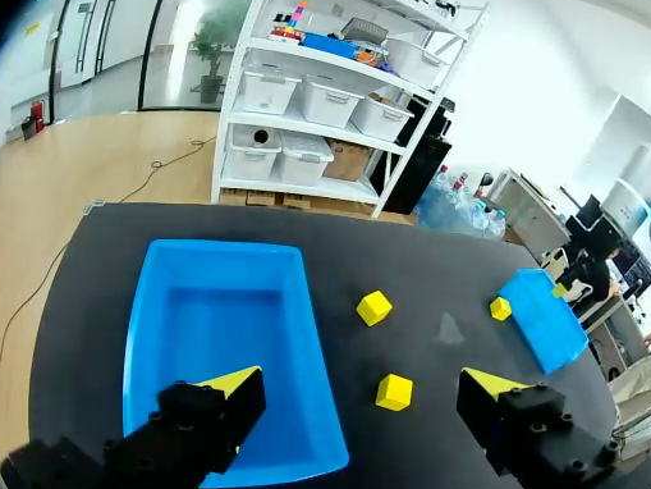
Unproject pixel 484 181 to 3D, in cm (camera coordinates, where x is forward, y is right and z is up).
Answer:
(207.4, 139.4, 60.8)

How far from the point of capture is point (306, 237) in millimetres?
429

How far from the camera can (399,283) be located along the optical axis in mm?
418

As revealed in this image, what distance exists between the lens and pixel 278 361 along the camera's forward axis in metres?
0.267

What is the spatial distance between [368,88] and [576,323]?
1832 mm

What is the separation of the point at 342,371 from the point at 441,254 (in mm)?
356

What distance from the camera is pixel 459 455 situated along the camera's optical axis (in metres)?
0.222

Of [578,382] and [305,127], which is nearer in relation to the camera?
[578,382]

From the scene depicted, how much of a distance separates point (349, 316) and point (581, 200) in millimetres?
4000

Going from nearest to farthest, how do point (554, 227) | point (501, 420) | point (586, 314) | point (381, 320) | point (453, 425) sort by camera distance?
point (501, 420) → point (453, 425) → point (381, 320) → point (586, 314) → point (554, 227)

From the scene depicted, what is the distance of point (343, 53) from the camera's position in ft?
3.724

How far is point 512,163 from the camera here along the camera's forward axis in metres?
2.383

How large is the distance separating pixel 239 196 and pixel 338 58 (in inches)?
37.92

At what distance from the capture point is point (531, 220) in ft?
7.891

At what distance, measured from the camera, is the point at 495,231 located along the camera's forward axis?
169.6cm

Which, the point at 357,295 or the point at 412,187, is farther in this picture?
the point at 412,187

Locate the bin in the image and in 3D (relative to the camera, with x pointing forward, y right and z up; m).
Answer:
(214, 319), at (0.280, -0.128, -0.081)

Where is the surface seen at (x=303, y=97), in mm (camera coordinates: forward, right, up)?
(1372, -145, 834)
